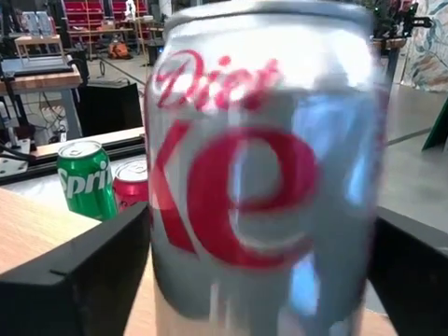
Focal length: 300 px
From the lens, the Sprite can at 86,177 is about 38.6 cm away.
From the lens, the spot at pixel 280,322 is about 7.6 cm away.
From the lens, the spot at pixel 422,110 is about 381.9 cm away.
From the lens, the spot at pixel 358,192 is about 7.4 cm away.
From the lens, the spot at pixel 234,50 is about 7.0 cm away.
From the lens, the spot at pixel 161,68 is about 7.5 cm away.
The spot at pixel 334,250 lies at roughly 7.5 cm from the camera.
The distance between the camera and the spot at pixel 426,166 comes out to 256.0 cm.
